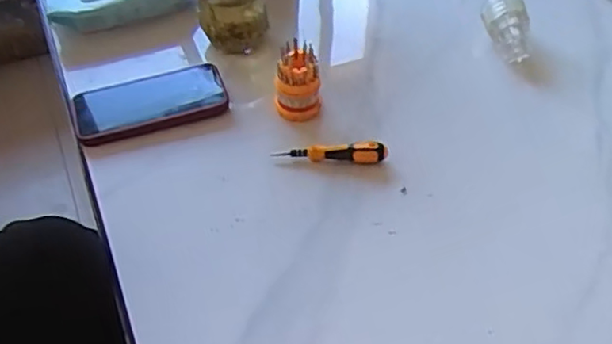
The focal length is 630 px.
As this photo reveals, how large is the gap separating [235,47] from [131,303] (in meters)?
0.34

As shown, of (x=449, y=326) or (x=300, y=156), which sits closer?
(x=449, y=326)

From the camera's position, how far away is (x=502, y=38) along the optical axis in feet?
2.45

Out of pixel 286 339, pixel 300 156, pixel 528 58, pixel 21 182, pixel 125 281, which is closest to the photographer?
pixel 286 339

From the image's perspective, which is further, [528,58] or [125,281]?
[528,58]

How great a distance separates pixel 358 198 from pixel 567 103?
0.27m

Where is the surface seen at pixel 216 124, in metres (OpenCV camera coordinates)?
(-0.096, -0.051, 0.671)

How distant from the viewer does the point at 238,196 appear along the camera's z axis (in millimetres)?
618

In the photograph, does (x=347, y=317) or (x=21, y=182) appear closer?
(x=347, y=317)

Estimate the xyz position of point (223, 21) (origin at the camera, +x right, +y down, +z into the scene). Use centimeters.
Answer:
(-9.6, -17.5, 73.5)

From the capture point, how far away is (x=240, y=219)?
1.960 feet

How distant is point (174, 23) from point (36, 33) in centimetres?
78.3

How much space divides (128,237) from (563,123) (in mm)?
460

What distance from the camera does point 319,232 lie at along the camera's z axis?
584 millimetres

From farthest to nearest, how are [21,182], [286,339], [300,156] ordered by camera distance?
[21,182], [300,156], [286,339]

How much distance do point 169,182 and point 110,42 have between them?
27.5 cm

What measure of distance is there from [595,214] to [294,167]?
288 millimetres

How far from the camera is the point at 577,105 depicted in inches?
27.14

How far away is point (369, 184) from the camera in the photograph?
62.3 cm

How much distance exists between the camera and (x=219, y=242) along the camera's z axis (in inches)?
23.08

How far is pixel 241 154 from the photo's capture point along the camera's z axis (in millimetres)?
648

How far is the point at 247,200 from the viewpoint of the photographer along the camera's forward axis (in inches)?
24.11

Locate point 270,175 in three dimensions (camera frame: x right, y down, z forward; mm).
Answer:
(-35, 4, 635)
